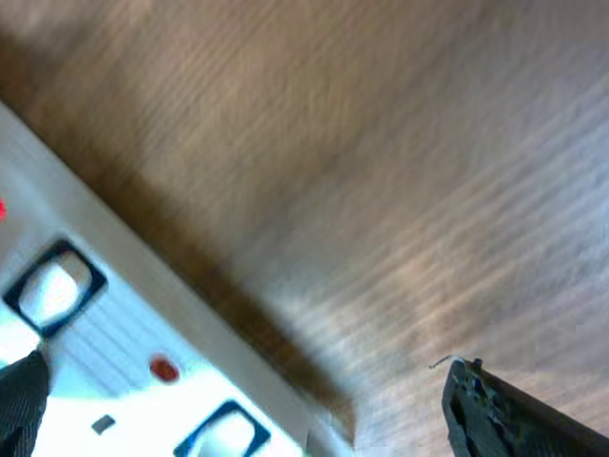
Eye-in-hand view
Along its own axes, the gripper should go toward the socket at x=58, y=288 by 1.6 inches left and 0.8 inches up.
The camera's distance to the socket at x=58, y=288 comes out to 3.6 inches.
